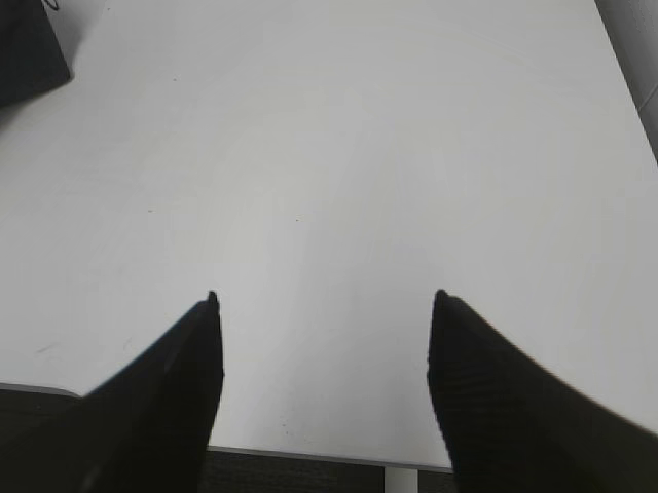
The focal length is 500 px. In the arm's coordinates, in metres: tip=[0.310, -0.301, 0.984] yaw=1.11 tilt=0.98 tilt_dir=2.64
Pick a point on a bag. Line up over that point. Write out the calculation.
Bag: pixel (31, 51)
Going straight down, the gripper lands at: (297, 460)
Offset right in the picture ≈ -0.233 m
Offset up in the picture ≈ 0.316 m
Picture right, in the arm's axes = (cos(yaw), sin(yaw)) = (cos(1.11), sin(1.11)) = (0.445, 0.896)
Picture up, in the arm's axes = (-sin(yaw), cos(yaw)) = (-0.896, 0.445)
Move = offset right * picture right + offset up * picture up = -0.233 * (0.445, 0.896) + 0.316 * (-0.896, 0.445) = (-0.387, -0.068) m
Target = tip + move = (0.310, -0.301) + (-0.387, -0.068) = (-0.077, -0.369) m
Length of the move = sqrt((-0.387)^2 + (-0.068)^2) = 0.393 m
Lined up to begin with (within 0.02 m)? 0.393 >= 0.02, so no
